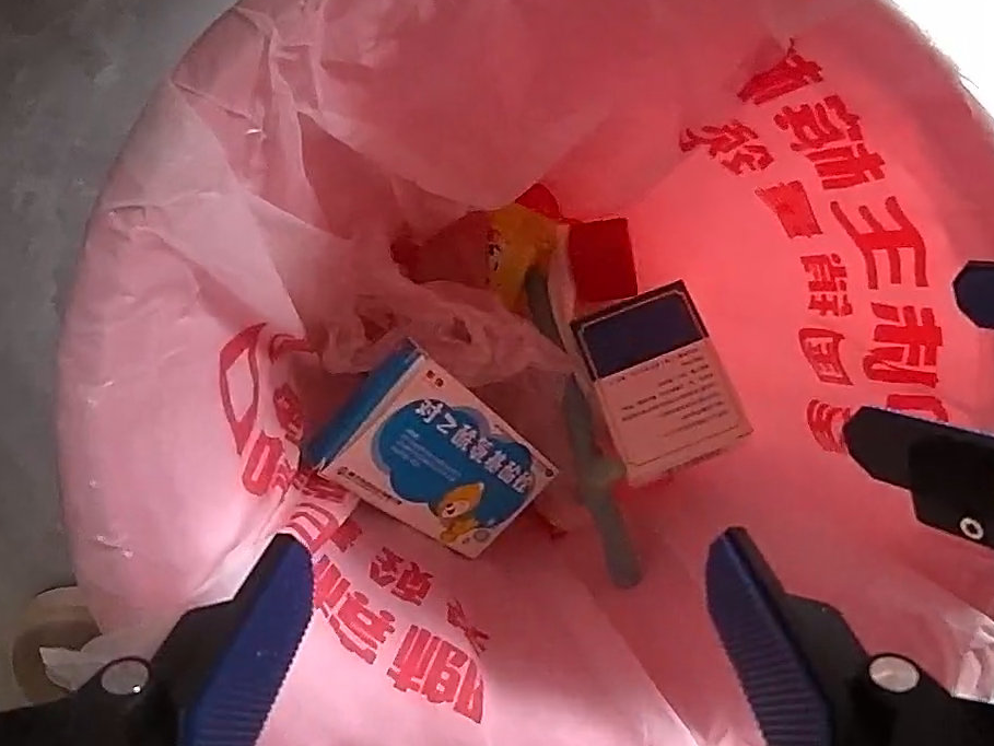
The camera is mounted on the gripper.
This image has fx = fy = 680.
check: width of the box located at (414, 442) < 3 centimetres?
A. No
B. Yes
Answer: A. No
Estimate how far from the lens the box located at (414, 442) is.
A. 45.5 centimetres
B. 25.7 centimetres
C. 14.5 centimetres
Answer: B. 25.7 centimetres
